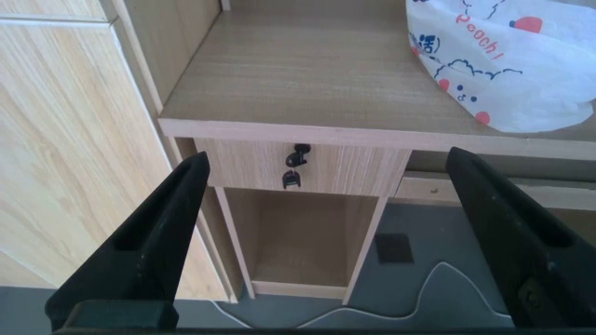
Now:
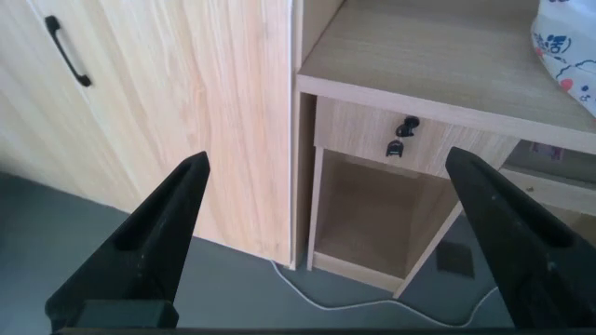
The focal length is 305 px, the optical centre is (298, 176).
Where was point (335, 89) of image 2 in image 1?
[207, 128]
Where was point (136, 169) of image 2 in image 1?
[11, 244]
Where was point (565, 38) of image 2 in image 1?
[434, 38]
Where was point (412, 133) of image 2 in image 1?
[304, 160]
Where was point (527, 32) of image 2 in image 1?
[406, 29]
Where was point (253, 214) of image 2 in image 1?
hidden
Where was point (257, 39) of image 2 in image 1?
[94, 86]
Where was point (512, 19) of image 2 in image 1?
[392, 15]
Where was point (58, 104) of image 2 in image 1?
out of view
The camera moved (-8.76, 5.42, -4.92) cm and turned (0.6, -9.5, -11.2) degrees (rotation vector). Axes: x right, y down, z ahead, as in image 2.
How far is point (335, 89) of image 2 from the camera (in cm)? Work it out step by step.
Match in image 1: (207, 128)
Lens distortion: small
Without the rotation = (207, 128) rotated by (-0.6, 9.5, 11.2) degrees = (270, 121)
Disparity in x = 270 − 335 = -65 px
Pixels from centre = 270 − 298 = -28 px
Depth = (focal length × move right − pixels from centre × move ahead) ÷ disparity = (305 × (-8.76) − (-28) × (-4.92)) ÷ (-65) = (-2671.8 − 137.76) ÷ (-65) = -2809.56 ÷ (-65) = 43.2 cm
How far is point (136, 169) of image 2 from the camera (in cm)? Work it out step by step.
Match in image 1: (11, 244)
Lens distortion: small
Without the rotation = (11, 244) rotated by (-0.6, 9.5, 11.2) degrees = (87, 193)
Disparity in x = 87 − 136 = -49 px
Pixels from centre = 87 − 298 = -211 px
Depth = (focal length × move right − pixels from centre × move ahead) ÷ disparity = (305 × (-8.76) − (-211) × (-4.92)) ÷ (-49) = (-2671.8 − 1038.12) ÷ (-49) = -3709.92 ÷ (-49) = 75.7 cm
